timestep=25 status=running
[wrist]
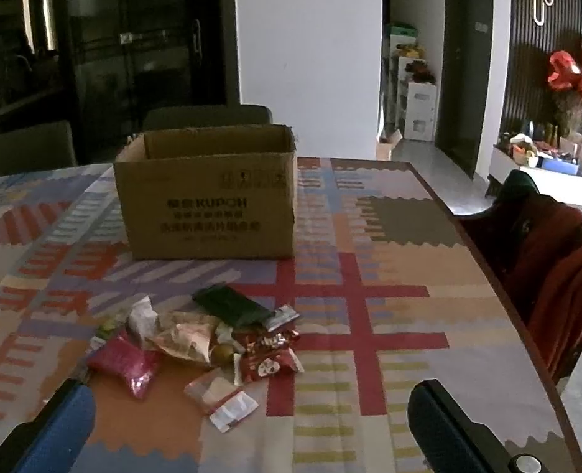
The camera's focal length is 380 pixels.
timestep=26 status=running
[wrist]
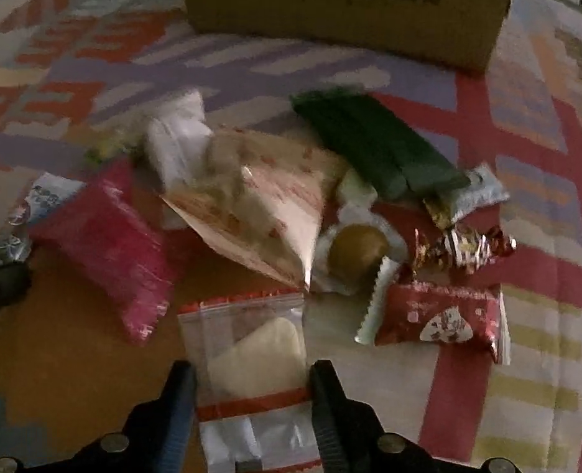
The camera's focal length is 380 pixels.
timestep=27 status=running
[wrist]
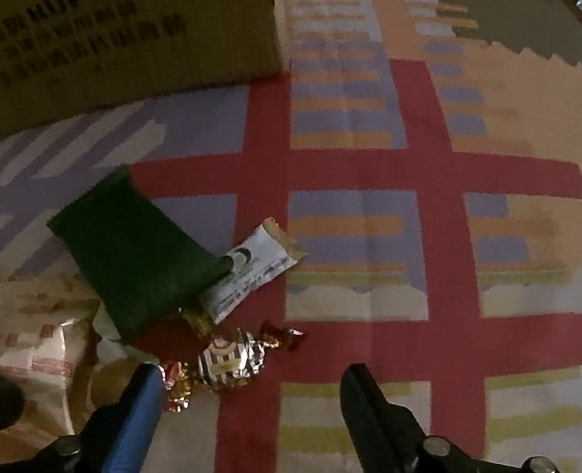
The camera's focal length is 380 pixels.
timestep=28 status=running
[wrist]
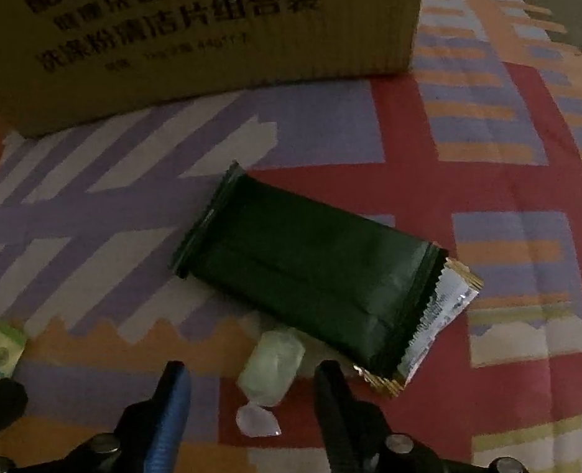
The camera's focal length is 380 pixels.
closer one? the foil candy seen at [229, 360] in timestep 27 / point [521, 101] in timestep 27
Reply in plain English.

Looking at the foil candy seen at [229, 360] in timestep 27 and point [521, 101] in timestep 27, what sits nearer the lens is the foil candy seen at [229, 360] in timestep 27.

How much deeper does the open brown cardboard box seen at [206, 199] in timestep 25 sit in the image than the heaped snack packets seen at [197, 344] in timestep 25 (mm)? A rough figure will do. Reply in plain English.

Seen from the camera, the open brown cardboard box seen at [206, 199] in timestep 25 lies further off than the heaped snack packets seen at [197, 344] in timestep 25 by about 121 mm.

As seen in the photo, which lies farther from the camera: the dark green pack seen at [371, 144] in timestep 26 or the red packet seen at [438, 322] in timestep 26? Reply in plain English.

For the dark green pack seen at [371, 144] in timestep 26 versus the red packet seen at [438, 322] in timestep 26, the deeper object is the dark green pack.

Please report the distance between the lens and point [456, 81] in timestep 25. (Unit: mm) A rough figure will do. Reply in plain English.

From where the picture was taken, point [456, 81] in timestep 25 is about 3109 mm away.

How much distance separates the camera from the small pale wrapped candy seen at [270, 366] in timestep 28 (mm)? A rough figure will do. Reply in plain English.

From where the picture was taken, the small pale wrapped candy seen at [270, 366] in timestep 28 is about 120 mm away.

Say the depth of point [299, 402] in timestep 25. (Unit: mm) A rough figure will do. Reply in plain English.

The distance between the lens and point [299, 402] in timestep 25 is 326 mm.

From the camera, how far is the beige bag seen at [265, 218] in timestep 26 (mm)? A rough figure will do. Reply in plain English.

The beige bag seen at [265, 218] in timestep 26 is at a depth of 137 mm.

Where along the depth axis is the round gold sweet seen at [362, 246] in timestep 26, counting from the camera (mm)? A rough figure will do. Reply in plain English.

Seen from the camera, the round gold sweet seen at [362, 246] in timestep 26 lies at a depth of 154 mm.

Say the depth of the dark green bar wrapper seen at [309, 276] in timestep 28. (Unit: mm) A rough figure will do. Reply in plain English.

The dark green bar wrapper seen at [309, 276] in timestep 28 appears at a camera distance of 129 mm.

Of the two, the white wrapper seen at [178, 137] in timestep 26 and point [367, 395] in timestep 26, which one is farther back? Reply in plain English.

When the white wrapper seen at [178, 137] in timestep 26 and point [367, 395] in timestep 26 are compared by camera distance, the farther is the white wrapper seen at [178, 137] in timestep 26.

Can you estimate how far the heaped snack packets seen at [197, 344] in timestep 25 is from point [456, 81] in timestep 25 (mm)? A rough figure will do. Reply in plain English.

In the real scene, point [456, 81] in timestep 25 and the heaped snack packets seen at [197, 344] in timestep 25 are separated by 3558 mm, point to point.

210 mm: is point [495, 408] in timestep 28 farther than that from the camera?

no

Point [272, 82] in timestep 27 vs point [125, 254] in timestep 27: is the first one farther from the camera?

yes

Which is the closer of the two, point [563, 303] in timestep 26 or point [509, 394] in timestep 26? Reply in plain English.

Checking point [563, 303] in timestep 26 against point [509, 394] in timestep 26, the one with less depth is point [509, 394] in timestep 26.

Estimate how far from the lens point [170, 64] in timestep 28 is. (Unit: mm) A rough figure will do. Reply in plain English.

The estimated depth of point [170, 64] in timestep 28 from the camera is 163 mm.

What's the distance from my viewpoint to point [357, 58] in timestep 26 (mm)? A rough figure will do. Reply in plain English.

From the lens, point [357, 58] in timestep 26 is about 250 mm away.

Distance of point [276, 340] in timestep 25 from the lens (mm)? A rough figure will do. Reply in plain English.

Seen from the camera, point [276, 340] in timestep 25 lies at a depth of 376 mm.

